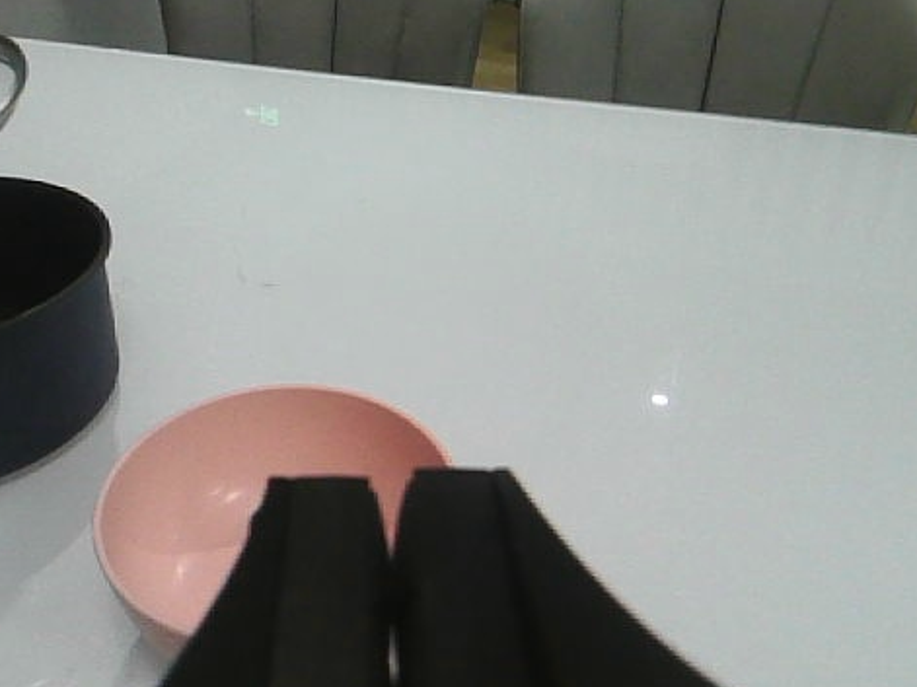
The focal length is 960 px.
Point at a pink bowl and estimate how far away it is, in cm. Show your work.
Pixel: (176, 505)
Edges: (106, 569), (402, 413)
Size in the image = sqrt((402 - 106)^2 + (569 - 413)^2) = 335 px
Physical size: about 13.4 cm
Distance = focal length * physical size / size in the image = 960 * 13.4 / 335 = 38.4 cm
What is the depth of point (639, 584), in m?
0.396
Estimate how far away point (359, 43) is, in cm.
140.8
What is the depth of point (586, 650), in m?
0.076
